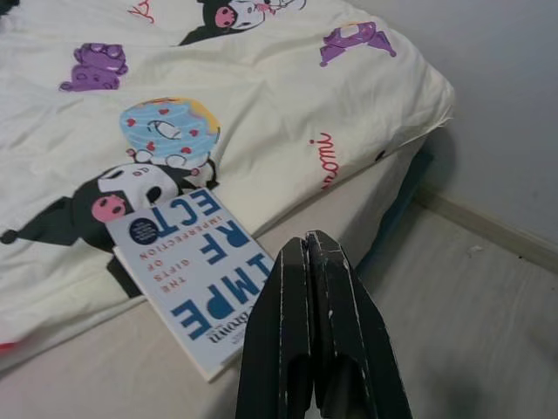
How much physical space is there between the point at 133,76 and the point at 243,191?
266 millimetres

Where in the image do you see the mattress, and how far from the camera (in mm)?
(88, 376), 379 mm

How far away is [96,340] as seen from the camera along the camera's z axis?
1.296ft

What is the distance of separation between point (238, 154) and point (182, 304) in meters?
0.21

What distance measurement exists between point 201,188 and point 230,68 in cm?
21.7

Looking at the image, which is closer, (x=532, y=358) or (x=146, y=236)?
(x=146, y=236)

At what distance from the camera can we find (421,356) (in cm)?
78.6

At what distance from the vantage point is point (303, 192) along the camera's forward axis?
18.47 inches

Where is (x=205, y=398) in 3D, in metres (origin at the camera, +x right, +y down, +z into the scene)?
(-0.084, 0.196, 0.375)

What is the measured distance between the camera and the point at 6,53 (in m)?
0.56

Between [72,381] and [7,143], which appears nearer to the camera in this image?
[72,381]

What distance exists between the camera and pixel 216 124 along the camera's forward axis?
49.8 centimetres

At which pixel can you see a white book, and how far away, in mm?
(193, 270), 399 mm

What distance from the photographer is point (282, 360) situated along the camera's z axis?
0.07m

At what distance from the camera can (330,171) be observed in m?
0.48

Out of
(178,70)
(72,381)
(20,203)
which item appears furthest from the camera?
(178,70)

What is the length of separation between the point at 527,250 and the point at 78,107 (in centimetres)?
96.5

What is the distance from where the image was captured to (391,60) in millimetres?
551

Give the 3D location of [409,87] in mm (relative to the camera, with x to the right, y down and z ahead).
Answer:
(189, -189, 546)
